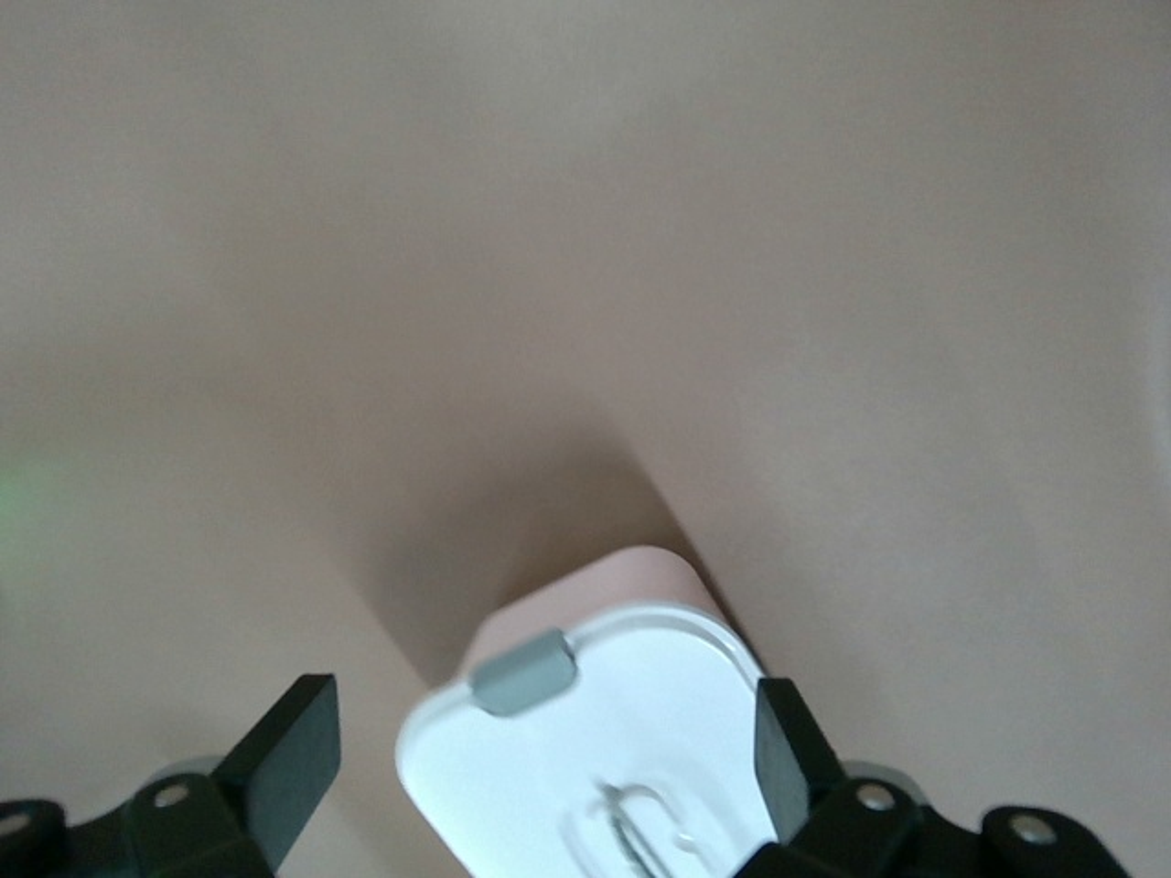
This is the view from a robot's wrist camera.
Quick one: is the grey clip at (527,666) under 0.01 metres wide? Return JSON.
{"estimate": false}
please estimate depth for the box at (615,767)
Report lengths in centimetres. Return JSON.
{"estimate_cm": 43.4}
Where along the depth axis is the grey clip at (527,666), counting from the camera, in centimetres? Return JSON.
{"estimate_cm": 40.5}
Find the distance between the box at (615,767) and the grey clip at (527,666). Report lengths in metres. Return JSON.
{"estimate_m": 0.093}
